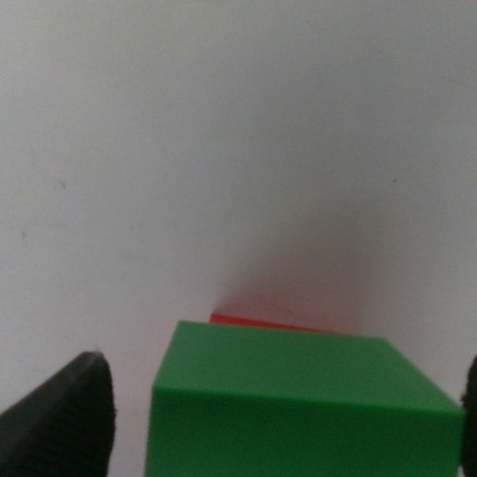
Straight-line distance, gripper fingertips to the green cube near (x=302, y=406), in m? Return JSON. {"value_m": 0.026}
